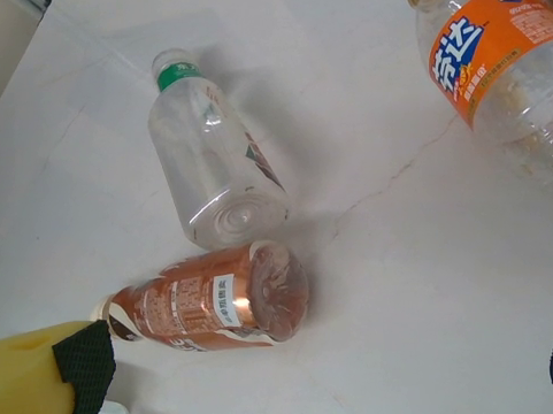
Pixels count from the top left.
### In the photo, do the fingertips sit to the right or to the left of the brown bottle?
right

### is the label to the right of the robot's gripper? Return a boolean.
true

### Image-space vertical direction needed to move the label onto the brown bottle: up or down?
down

